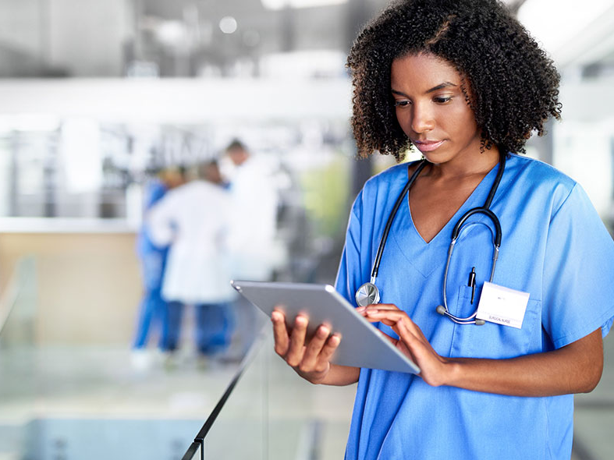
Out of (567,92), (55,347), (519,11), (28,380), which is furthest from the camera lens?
(55,347)

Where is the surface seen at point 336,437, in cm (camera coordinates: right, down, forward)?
(16, 113, 370)

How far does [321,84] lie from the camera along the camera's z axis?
497 centimetres

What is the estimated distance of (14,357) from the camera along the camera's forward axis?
3.81m

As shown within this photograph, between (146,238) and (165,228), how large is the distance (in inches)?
7.5

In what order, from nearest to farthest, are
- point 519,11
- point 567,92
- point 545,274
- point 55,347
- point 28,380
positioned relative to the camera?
point 545,274 → point 519,11 → point 567,92 → point 28,380 → point 55,347

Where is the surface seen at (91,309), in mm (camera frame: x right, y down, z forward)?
(-1604, 590, 5099)

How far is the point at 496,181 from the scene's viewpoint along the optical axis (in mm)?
995

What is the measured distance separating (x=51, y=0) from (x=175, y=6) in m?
1.01

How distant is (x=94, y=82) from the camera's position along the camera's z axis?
5.06 metres

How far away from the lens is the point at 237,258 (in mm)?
5049

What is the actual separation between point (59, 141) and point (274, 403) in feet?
12.2

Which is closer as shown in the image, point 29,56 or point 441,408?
point 441,408

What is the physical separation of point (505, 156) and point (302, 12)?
4.63m

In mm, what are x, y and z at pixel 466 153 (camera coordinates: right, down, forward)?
(246, -117, 1046)

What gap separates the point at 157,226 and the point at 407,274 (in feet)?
13.1

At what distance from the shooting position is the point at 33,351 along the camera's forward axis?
13.4 feet

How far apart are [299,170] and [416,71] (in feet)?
14.5

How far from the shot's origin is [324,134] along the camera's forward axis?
526 cm

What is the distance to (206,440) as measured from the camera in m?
1.15

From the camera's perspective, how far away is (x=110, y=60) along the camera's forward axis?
17.8 feet

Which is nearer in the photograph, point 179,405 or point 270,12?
point 179,405

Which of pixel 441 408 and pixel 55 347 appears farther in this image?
pixel 55 347
